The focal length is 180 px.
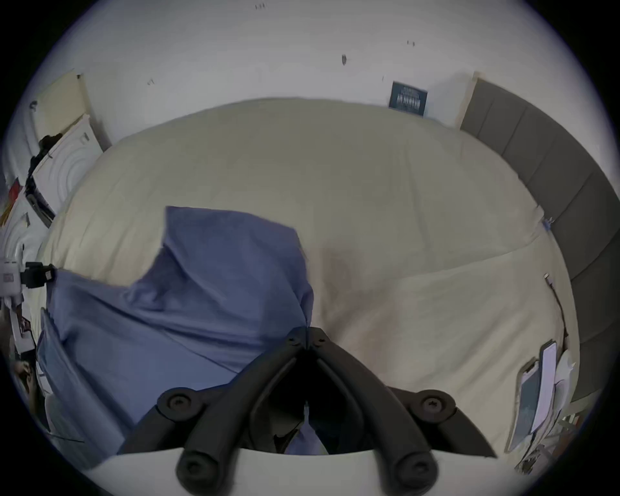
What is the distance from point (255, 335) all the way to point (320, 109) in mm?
607

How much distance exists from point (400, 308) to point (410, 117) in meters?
0.711

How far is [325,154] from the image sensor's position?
10.89 inches

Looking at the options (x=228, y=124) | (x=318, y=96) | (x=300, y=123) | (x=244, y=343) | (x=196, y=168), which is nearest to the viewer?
(x=244, y=343)

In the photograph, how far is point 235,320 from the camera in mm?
144

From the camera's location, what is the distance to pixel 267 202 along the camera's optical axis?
0.215 m

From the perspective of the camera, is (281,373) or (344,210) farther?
(344,210)

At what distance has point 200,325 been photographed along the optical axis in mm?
137

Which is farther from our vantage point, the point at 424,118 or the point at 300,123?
the point at 424,118

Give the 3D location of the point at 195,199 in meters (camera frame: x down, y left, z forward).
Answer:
(-0.069, 0.162, 0.222)

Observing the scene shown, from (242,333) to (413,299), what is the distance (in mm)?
158

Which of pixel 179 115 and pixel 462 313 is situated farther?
pixel 179 115

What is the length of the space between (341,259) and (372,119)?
0.469 meters

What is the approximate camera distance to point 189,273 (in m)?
0.161

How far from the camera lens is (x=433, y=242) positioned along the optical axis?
18.4 cm

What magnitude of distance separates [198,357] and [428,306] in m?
0.219

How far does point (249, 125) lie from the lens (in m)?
0.379

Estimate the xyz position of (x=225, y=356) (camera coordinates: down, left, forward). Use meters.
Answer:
(0.091, 0.071, 0.127)

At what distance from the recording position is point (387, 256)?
0.176 meters

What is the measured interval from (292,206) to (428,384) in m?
0.234

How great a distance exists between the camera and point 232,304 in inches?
5.91

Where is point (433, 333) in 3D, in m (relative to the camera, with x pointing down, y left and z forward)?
(0.079, -0.115, 0.135)

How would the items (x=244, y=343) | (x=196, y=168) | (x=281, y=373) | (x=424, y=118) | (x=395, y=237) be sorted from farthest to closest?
1. (x=424, y=118)
2. (x=196, y=168)
3. (x=395, y=237)
4. (x=244, y=343)
5. (x=281, y=373)
